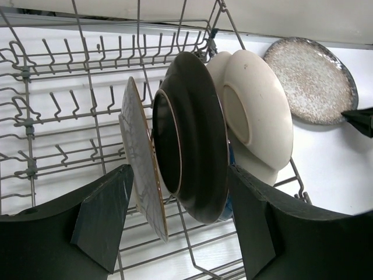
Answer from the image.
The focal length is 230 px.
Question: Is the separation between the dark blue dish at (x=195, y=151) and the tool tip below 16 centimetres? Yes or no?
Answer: Yes

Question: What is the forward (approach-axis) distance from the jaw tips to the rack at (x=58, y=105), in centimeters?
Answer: 23.7 centimetres

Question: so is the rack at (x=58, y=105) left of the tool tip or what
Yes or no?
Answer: Yes

